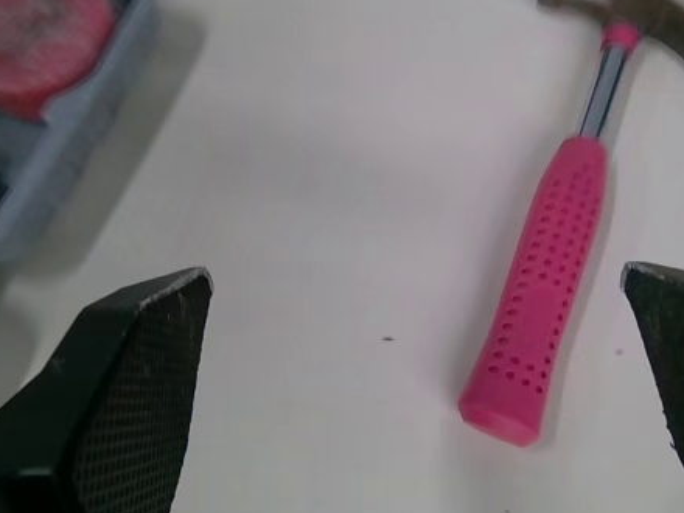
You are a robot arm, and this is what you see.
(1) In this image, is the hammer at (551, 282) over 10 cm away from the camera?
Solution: Yes.
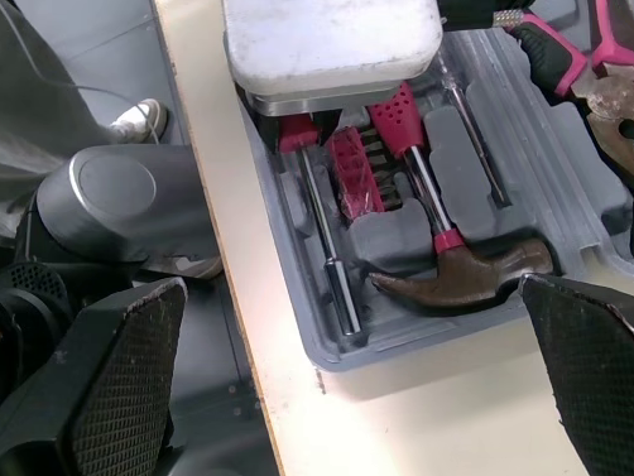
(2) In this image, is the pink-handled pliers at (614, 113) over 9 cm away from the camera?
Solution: Yes.
